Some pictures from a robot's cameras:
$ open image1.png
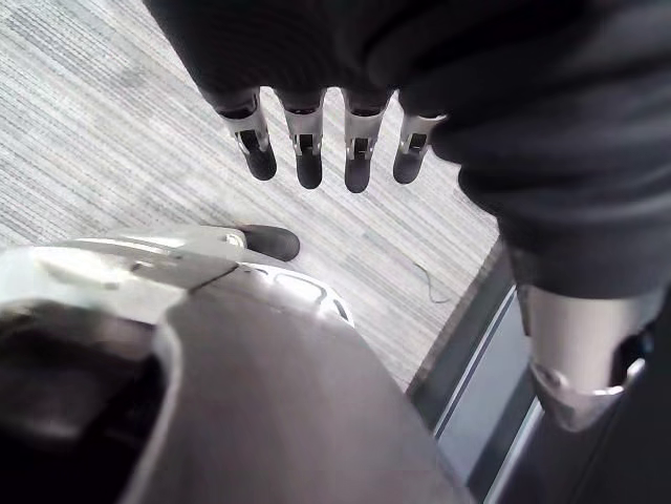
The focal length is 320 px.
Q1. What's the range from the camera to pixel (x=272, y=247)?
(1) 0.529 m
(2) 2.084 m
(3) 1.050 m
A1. 1

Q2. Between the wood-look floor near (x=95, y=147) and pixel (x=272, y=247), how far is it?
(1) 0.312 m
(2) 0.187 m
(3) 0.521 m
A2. 1

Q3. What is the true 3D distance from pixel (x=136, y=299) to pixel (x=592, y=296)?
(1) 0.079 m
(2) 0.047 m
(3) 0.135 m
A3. 3

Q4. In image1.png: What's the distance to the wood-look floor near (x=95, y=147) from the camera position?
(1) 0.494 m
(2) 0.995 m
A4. 1

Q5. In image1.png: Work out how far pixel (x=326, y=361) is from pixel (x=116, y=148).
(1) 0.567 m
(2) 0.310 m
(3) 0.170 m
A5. 1

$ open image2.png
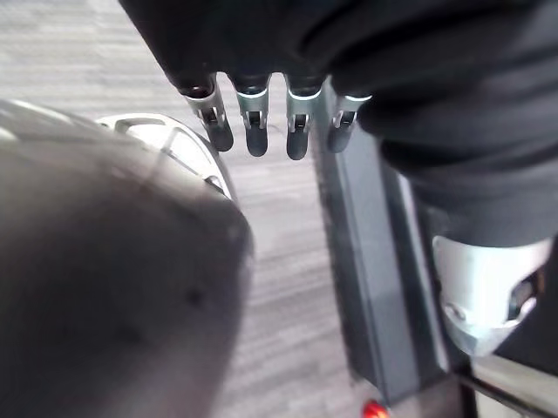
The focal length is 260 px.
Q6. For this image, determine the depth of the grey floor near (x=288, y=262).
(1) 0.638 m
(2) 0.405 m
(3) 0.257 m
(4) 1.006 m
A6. 1

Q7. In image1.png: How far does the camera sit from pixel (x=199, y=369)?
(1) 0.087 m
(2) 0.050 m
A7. 1

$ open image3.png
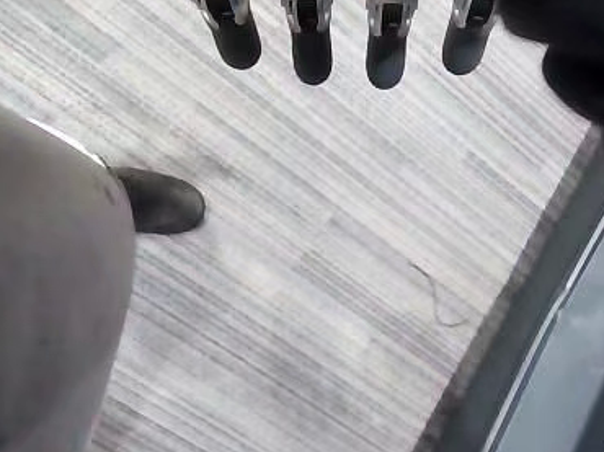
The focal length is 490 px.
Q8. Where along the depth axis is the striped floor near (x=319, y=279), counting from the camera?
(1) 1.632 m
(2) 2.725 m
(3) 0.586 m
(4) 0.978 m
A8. 3

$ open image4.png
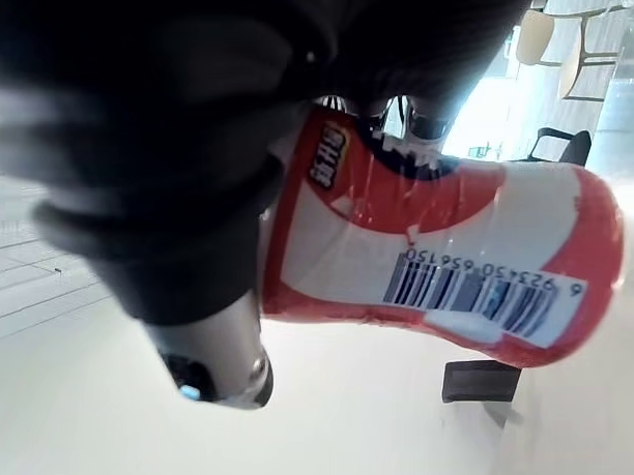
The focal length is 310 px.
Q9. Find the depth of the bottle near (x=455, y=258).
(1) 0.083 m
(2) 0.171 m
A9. 1

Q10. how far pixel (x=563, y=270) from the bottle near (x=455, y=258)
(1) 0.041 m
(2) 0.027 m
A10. 2

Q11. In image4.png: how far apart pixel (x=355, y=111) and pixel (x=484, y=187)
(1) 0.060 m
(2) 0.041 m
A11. 2

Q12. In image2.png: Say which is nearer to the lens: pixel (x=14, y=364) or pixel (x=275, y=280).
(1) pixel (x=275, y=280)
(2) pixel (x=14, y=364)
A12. 2

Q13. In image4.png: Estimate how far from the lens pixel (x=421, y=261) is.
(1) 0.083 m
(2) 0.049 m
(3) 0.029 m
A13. 1

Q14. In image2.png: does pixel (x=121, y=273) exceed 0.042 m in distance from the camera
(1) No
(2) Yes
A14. 2

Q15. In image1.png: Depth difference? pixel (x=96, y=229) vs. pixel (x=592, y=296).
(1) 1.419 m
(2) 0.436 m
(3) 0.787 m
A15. 2

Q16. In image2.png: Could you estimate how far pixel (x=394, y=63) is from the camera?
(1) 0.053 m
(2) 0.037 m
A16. 1

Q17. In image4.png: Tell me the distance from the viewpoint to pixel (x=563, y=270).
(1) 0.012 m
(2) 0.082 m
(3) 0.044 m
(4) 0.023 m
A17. 2

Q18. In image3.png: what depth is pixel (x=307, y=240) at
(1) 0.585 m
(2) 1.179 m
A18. 1

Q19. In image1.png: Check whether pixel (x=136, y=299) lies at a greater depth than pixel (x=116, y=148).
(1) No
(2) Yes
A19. 1

